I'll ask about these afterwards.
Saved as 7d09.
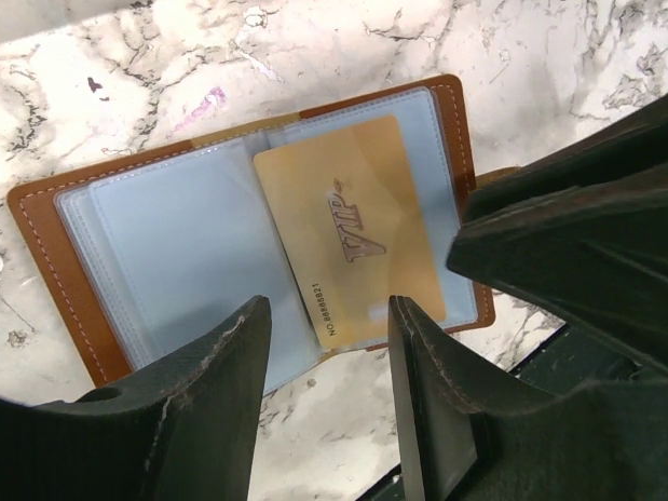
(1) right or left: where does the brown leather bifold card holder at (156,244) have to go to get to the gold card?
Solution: Right
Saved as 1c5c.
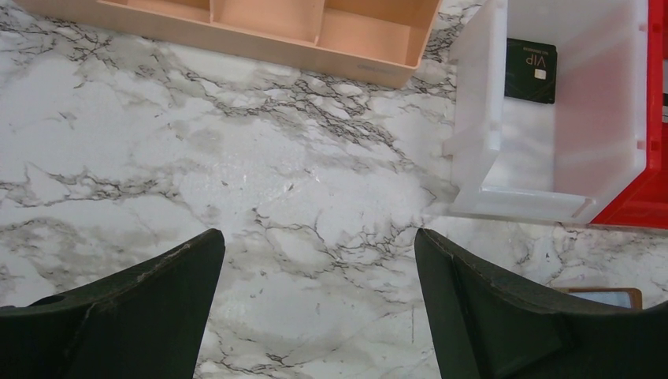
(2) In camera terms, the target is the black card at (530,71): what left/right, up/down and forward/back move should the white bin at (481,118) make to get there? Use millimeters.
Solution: Right 80 millimetres, up 62 millimetres, forward 79 millimetres
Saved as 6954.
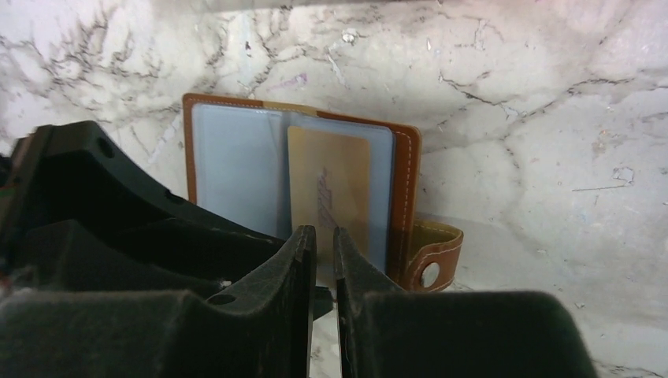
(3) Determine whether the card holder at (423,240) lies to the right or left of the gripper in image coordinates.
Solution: Right
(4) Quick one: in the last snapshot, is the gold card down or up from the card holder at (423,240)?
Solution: Up
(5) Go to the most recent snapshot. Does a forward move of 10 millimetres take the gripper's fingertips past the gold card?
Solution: No
